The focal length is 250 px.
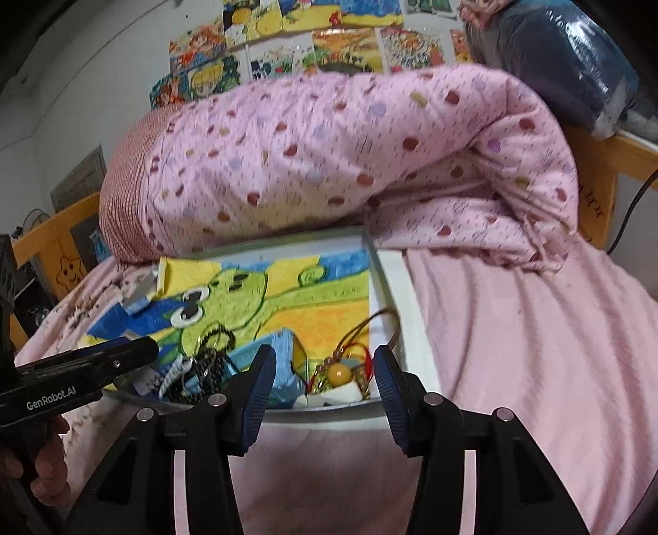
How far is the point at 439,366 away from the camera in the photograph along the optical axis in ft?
0.594

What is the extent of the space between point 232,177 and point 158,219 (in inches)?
6.72

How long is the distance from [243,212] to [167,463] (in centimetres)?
31.2

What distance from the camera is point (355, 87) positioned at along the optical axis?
0.248 m

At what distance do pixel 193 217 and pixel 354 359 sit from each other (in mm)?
299

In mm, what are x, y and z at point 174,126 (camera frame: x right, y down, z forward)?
(-300, -320, 364)

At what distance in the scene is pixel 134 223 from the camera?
36.7 centimetres

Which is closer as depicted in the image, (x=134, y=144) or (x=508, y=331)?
(x=508, y=331)

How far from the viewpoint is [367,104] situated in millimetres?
220

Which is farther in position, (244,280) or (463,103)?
(244,280)

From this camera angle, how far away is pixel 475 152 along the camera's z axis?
0.252 meters

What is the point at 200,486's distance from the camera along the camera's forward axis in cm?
4.0

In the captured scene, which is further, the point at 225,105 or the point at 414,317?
the point at 225,105

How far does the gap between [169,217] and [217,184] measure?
0.101m

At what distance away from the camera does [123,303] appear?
282mm

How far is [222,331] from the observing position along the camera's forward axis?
26.0 cm

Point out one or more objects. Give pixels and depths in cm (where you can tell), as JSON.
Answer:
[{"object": "wall", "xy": [140, 51]}, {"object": "yellow bead", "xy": [338, 373], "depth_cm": 17.5}]

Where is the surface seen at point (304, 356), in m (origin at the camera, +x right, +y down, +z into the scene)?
(-0.017, 0.059, 0.208)
